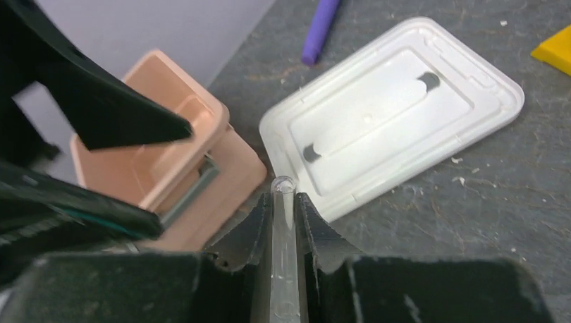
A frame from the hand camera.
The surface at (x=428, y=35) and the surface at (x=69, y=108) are 16.8 in apart.
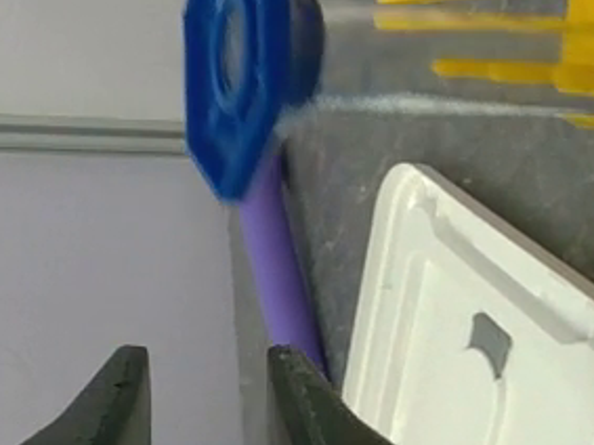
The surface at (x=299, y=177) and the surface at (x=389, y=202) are 7.2 in apart.
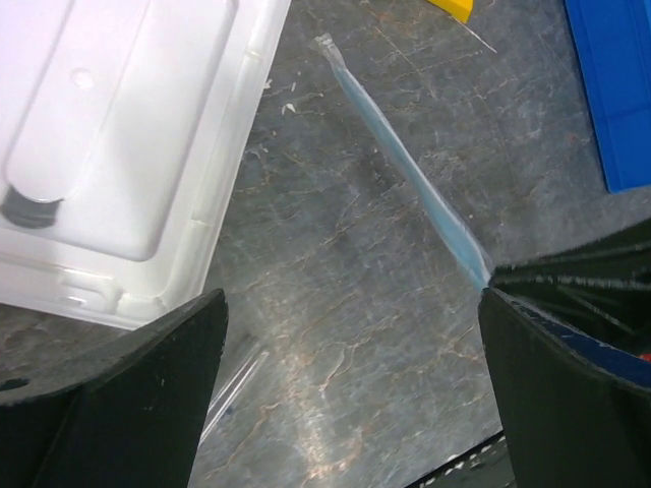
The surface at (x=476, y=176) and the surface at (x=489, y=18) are 6.7 in apart.
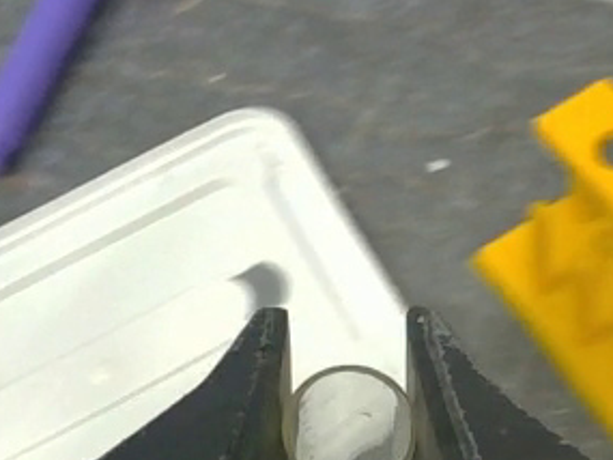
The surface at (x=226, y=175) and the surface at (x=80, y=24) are 6.6 in apart.
